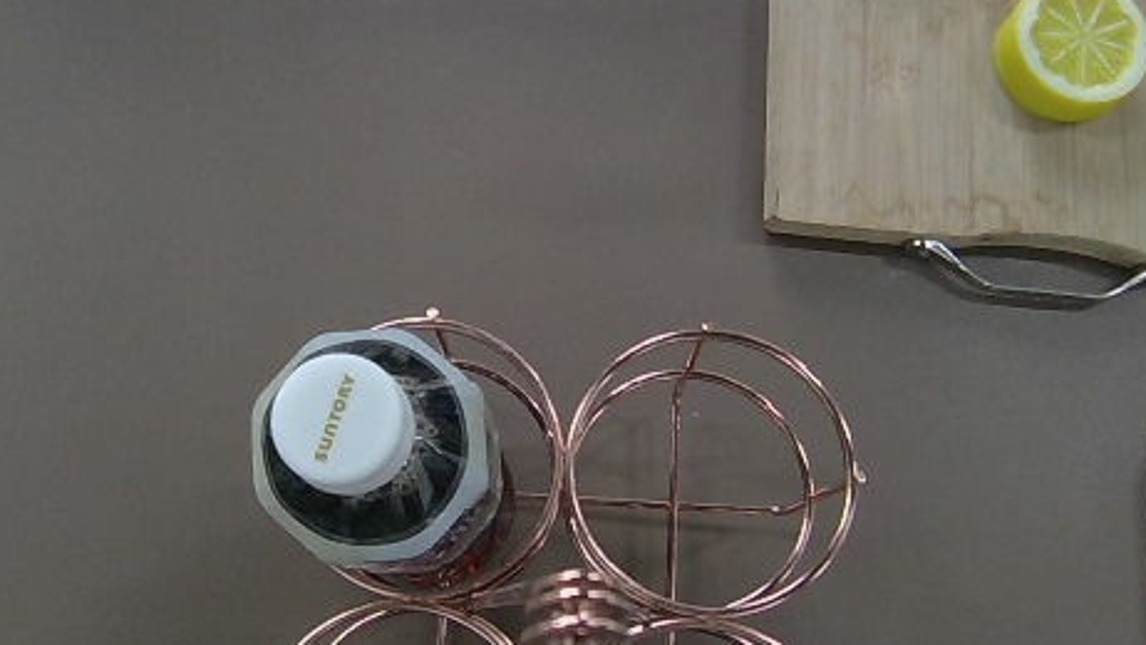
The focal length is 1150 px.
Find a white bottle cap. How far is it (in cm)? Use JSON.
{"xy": [341, 415], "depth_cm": 26.3}
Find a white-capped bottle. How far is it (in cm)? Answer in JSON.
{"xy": [378, 465], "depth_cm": 26.2}
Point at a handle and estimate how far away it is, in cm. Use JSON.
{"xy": [936, 249], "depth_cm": 49.0}
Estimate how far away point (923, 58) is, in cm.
50.7
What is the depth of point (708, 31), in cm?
51.8
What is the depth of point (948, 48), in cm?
50.8
